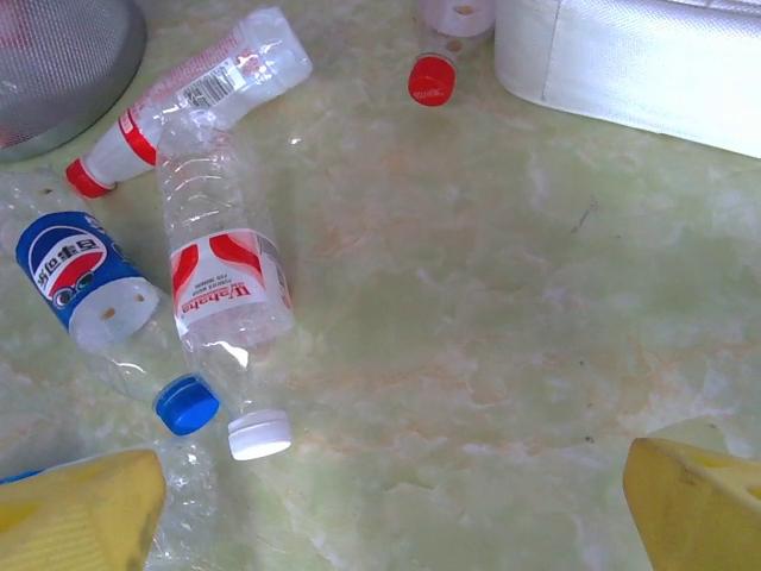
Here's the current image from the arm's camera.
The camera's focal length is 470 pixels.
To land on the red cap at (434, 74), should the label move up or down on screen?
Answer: up
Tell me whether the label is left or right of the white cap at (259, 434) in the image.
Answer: left
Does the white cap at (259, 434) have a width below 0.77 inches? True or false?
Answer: false
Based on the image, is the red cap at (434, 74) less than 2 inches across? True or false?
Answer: true
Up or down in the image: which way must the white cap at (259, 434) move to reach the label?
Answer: up
